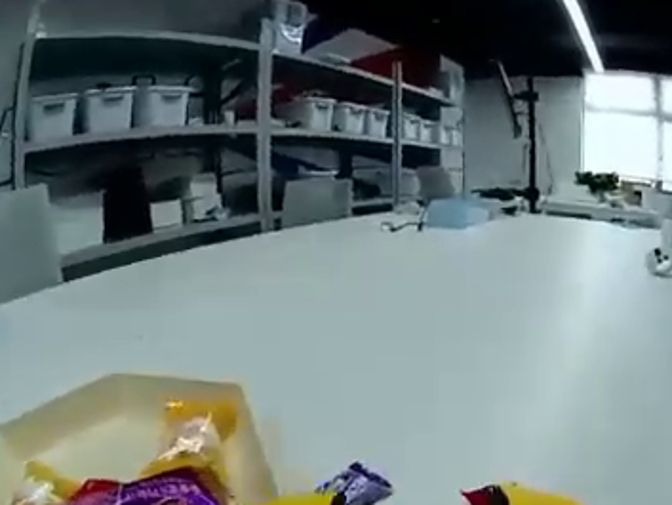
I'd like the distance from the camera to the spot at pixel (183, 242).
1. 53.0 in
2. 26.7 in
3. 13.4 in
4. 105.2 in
4
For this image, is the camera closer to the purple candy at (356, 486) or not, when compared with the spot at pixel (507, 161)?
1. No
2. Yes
2
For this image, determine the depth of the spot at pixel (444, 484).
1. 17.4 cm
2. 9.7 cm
1
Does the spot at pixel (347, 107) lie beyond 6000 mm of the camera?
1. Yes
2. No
2
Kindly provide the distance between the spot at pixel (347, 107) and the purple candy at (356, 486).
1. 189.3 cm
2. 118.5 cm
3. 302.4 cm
3
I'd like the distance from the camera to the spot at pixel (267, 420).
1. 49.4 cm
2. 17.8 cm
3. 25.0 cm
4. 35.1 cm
3
